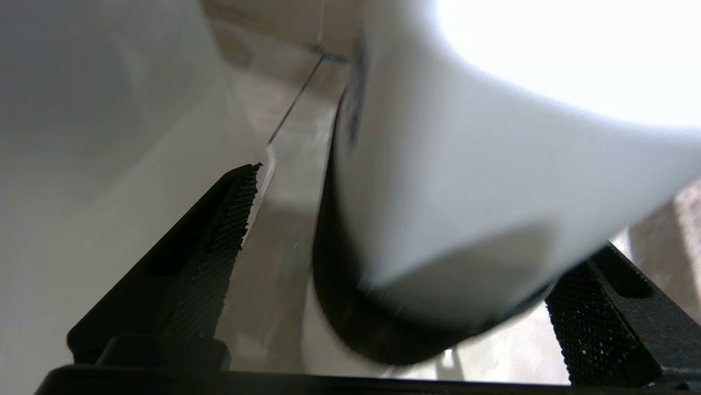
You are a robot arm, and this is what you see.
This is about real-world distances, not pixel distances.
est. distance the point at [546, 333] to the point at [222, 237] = 0.232m
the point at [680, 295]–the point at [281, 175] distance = 0.306m
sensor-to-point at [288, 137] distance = 0.331m
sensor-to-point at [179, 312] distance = 0.071m
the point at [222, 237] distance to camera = 0.094m
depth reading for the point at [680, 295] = 0.236m
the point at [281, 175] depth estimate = 0.303m
